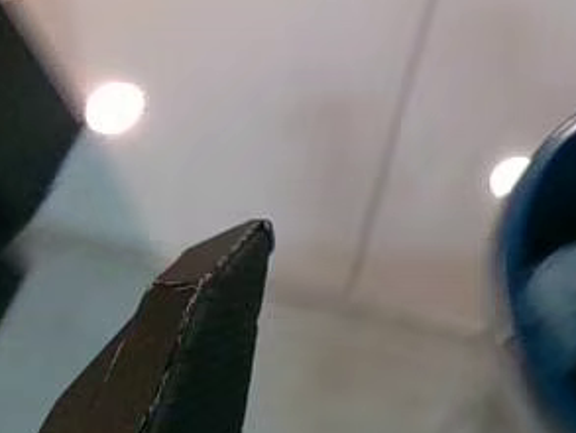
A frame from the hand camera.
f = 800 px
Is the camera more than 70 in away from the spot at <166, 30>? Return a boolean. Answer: false
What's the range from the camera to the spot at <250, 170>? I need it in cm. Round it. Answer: approximately 84 cm
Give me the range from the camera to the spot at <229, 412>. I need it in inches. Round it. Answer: approximately 4 in
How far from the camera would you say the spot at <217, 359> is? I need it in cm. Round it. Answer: approximately 9 cm
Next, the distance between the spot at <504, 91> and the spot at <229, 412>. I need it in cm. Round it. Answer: approximately 80 cm
